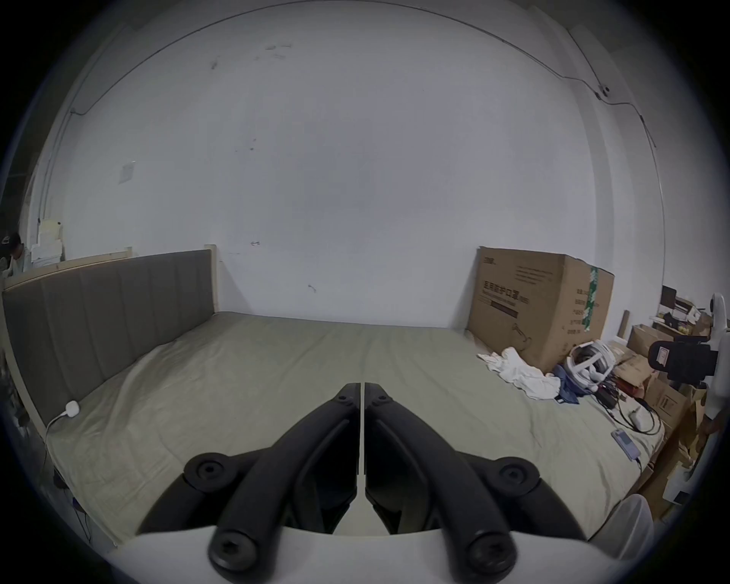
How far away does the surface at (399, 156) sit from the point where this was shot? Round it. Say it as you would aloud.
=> One hundred centimetres
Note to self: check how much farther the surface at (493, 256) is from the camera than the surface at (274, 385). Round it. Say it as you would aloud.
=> Forty-five centimetres
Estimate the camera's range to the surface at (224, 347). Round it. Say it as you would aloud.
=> Seventy-one centimetres
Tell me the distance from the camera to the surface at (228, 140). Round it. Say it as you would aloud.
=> Ninety centimetres
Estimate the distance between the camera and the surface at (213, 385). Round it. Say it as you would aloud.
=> Forty-nine centimetres
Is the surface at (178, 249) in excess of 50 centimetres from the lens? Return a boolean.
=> True
